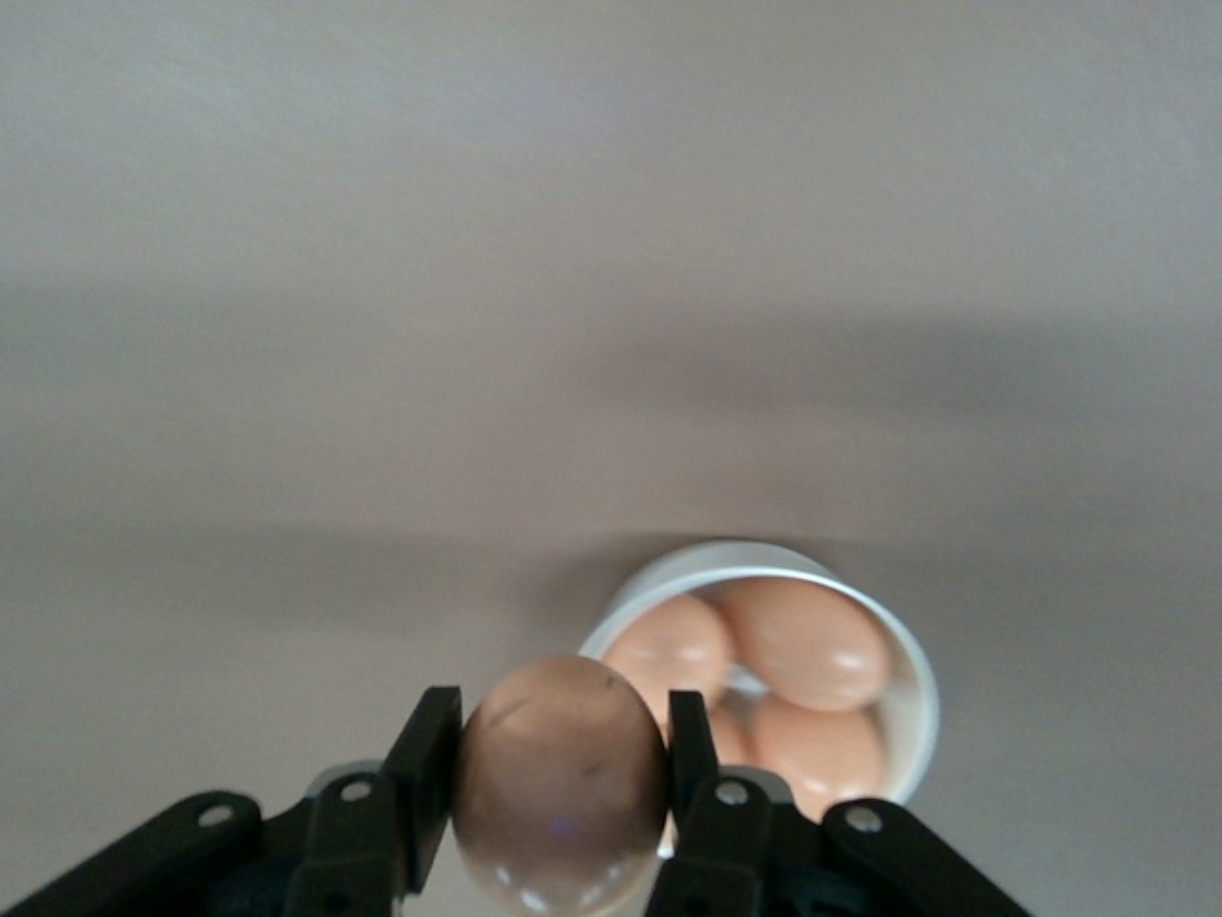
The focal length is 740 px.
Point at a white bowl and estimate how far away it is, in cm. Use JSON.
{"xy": [905, 711], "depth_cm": 24.9}
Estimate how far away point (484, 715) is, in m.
0.146
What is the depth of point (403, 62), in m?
0.219
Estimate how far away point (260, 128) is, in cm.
22.6
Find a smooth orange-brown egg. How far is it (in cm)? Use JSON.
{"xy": [676, 648], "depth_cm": 23.3}
